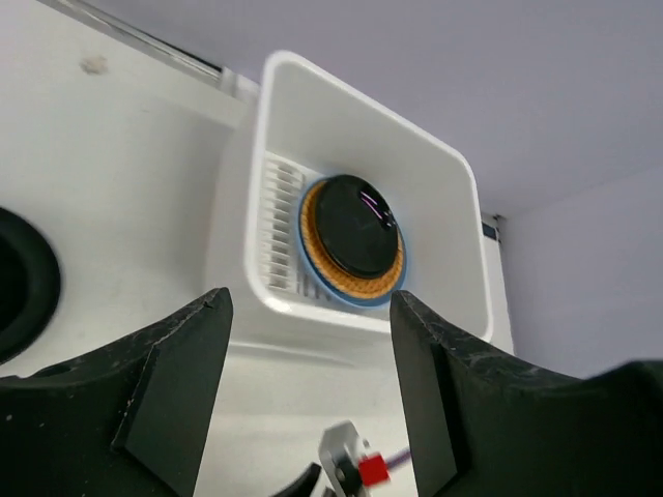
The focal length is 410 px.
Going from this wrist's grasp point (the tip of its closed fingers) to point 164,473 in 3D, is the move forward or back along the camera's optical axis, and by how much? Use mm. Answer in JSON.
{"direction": "back", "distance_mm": 57}

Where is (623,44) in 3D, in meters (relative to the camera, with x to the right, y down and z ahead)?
(0.388, -0.270, 0.522)

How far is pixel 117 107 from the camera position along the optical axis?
0.47 meters

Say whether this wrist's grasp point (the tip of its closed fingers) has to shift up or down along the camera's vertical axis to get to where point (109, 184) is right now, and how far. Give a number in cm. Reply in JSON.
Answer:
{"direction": "up", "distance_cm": 9.0}

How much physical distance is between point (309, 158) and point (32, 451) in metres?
0.54

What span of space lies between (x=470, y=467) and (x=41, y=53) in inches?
21.62

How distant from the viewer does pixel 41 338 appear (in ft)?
1.19

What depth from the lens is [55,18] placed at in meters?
0.45

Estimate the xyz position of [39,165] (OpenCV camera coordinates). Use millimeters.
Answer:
(-283, -87, 401)

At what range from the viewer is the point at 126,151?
0.46 m

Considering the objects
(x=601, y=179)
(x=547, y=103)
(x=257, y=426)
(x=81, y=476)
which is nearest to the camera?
(x=81, y=476)

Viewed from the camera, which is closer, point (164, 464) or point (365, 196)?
point (164, 464)

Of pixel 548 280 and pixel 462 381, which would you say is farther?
pixel 548 280

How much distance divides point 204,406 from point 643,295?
0.86 m

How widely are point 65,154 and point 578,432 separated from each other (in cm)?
49.2

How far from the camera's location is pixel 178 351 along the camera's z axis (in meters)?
0.10

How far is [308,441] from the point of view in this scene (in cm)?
49.5

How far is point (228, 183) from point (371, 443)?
390 mm

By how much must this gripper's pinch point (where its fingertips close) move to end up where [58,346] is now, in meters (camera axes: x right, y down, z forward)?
(-0.238, 0.069, 0.220)

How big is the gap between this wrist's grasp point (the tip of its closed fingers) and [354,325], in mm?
228

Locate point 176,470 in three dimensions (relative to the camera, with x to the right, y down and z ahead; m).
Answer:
(-0.037, 0.054, 0.100)

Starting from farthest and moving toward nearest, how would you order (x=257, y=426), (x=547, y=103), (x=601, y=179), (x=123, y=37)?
(x=601, y=179), (x=547, y=103), (x=123, y=37), (x=257, y=426)

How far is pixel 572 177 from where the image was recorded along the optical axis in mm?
816

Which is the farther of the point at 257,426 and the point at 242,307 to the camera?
the point at 257,426

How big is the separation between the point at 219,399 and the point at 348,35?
18.60 inches

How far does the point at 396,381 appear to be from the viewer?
610 millimetres

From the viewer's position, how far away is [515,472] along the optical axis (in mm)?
59
